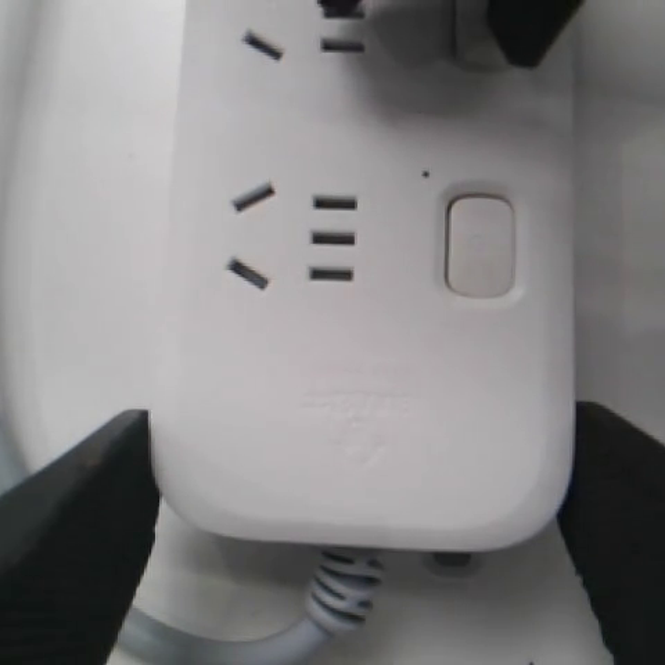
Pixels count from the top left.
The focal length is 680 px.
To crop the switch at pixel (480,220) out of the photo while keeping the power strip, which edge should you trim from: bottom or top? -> top
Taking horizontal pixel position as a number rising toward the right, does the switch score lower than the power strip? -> no
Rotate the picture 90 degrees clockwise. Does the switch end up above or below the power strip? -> below
